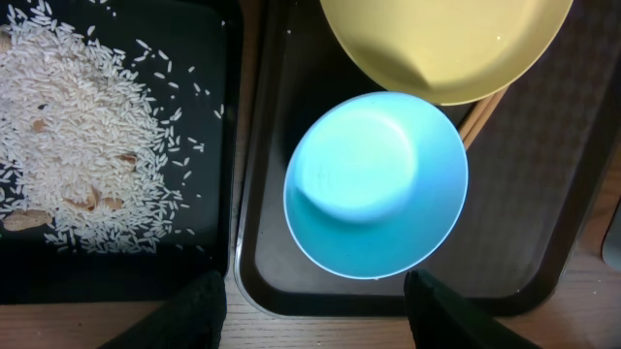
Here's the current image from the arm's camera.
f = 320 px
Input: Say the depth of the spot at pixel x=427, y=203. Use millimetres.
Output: About 228 millimetres
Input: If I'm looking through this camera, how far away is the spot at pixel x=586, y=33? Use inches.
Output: About 9.7 inches
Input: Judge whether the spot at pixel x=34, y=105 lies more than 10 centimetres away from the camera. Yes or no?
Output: Yes
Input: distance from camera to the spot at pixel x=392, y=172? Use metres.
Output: About 0.240 metres
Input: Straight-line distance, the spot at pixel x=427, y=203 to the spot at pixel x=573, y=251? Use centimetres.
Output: About 17.3 centimetres
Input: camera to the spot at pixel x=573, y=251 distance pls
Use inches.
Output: About 11.2 inches
